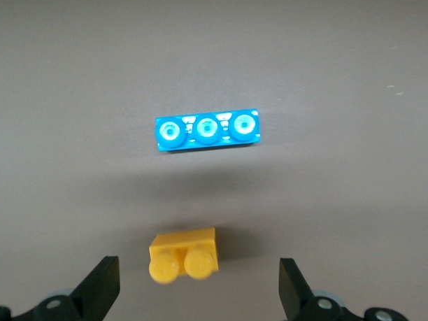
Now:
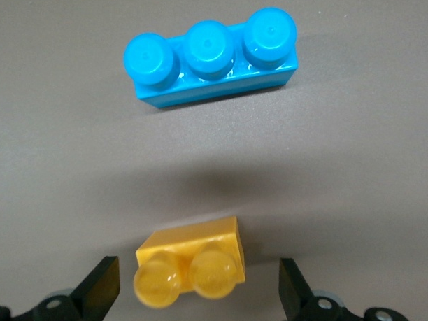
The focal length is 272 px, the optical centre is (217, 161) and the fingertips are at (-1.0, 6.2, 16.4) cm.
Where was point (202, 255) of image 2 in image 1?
[192, 252]
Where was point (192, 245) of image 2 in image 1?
[187, 245]
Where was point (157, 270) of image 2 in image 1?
[164, 260]
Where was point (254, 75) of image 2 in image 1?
[233, 144]
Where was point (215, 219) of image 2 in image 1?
[201, 229]
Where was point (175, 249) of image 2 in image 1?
[175, 247]
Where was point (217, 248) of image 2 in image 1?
[202, 248]
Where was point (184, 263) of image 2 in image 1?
[182, 256]
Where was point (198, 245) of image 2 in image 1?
[191, 245]
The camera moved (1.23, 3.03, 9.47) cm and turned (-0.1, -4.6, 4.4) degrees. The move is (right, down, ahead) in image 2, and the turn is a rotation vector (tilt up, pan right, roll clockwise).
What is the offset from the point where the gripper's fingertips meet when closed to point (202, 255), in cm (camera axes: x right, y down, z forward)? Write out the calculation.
Same point in image 1: (192, 252)
Lens distortion: small
Corrected for the turn = (192, 252) rotated by (0.1, 4.6, -4.4) degrees = (221, 252)
Shift in x = 221 − 202 = 19 px
Pixels from centre = 221 − 217 = 4 px
Depth = (focal length × move right − pixels from centre × move ahead) / shift = (272 × 1.23 − 4 × 9.47) / 19 = (334.56 − 37.88) / 19 = 296.68 / 19 = 15.6 cm
Right of the camera = (x − centre x) × depth / focal length = (202 − 217) × 15.6 / 272 = -0.9 cm
Down from the camera = (y − centre y) × depth / focal length = (255 − 161) × 15.6 / 272 = 5.4 cm
From the fingertips = (right, down, depth) − fingertips = (-0.9, 5.4, 15.6) − (-1.0, 6.2, 16.4) = (0.1, -0.8, -0.8) cm
Between the fingers? yes
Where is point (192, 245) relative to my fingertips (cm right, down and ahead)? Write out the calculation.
Same point in image 1: (187, 245)
Lens distortion: small
Corrected for the turn = (187, 245) rotated by (0.1, 4.6, -4.4) degrees = (215, 245)
Shift in x = 215 − 192 = 23 px
Pixels from centre = 215 − 217 = -2 px
Depth = (focal length × move right − pixels from centre × move ahead) / shift = (272 × 1.23 − (-2) × 9.47) / 23 = (334.56 − (-18.94)) / 23 = 353.5 / 23 = 15.4 cm
Right of the camera = (x − centre x) × depth / focal length = (192 − 217) × 15.4 / 272 = -1.4 cm
Down from the camera = (y − centre y) × depth / focal length = (245 − 161) × 15.4 / 272 = 4.8 cm
From the fingertips = (right, down, depth) − fingertips = (-1.4, 4.8, 15.4) − (-1.0, 6.2, 16.4) = (-0.4, -1.4, -1.0) cm
Between the fingers? maybe
